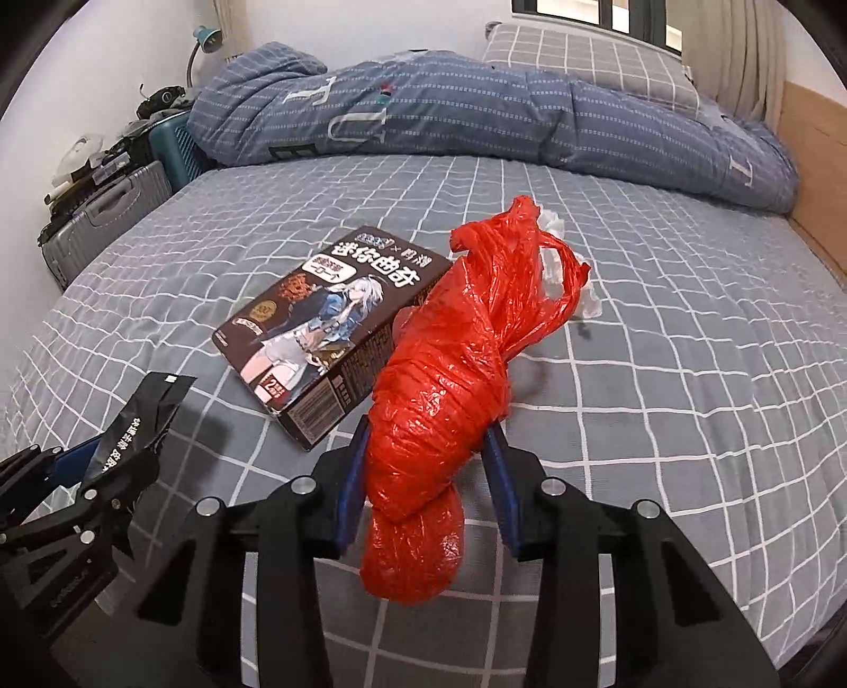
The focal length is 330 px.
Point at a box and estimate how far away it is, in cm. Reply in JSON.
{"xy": [322, 322], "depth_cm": 17.7}
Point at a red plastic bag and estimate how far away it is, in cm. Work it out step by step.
Location: (449, 381)
Edges: (384, 365), (501, 419)
Apparent size = sqrt((501 - 384)^2 + (419 - 365)^2) = 129 px
True size ≈ 4.3 cm
Distance from the camera = focal length * true size / apparent size = 330 * 4.3 / 129 = 11.0 cm
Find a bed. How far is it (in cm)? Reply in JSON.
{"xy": [661, 370], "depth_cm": 19.8}
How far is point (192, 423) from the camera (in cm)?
17.3
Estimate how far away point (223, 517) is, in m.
0.058
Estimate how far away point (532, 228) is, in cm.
12.5
